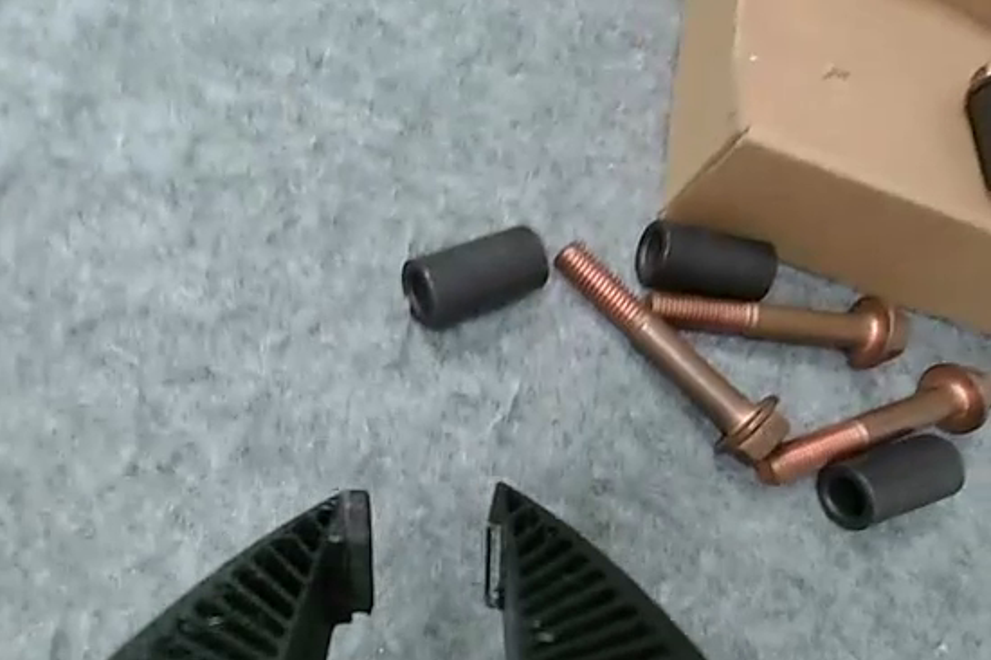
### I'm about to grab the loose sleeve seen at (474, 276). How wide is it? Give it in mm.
20

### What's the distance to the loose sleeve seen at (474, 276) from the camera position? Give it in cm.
21.1

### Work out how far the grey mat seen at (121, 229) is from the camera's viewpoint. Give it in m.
0.219

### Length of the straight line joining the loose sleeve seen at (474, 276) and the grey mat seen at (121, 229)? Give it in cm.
9.5

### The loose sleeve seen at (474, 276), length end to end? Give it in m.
0.039

